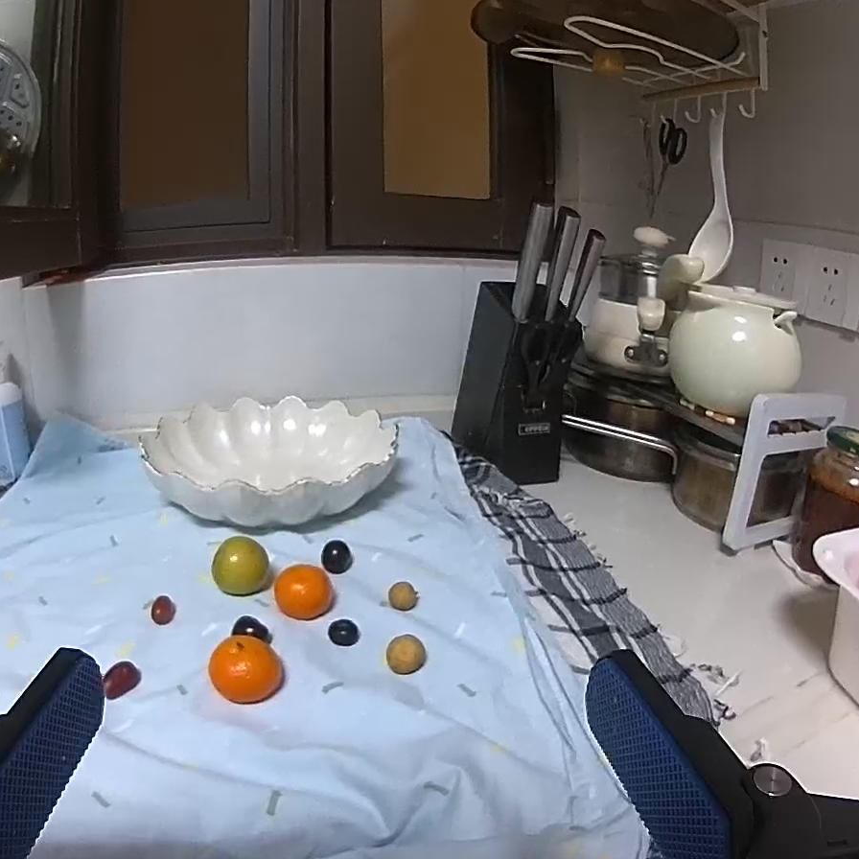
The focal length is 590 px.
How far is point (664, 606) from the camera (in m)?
0.454
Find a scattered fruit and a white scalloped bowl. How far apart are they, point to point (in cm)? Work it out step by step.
Scattered fruit: pixel (243, 665), depth ≈ 35.8 cm
White scalloped bowl: pixel (286, 462), depth ≈ 73.0 cm
Gap in the image plane ≈ 13.7 cm
Depth gap = 73.0 - 35.8 = 37.2 cm
Straight-line distance = √(gap in the image plane² + depth gap²) = √(13.7² + 37.2²) = 39.6 cm
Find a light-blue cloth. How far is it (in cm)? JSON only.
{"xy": [445, 813], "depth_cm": 26.5}
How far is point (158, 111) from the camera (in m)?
0.741
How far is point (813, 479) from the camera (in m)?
0.462
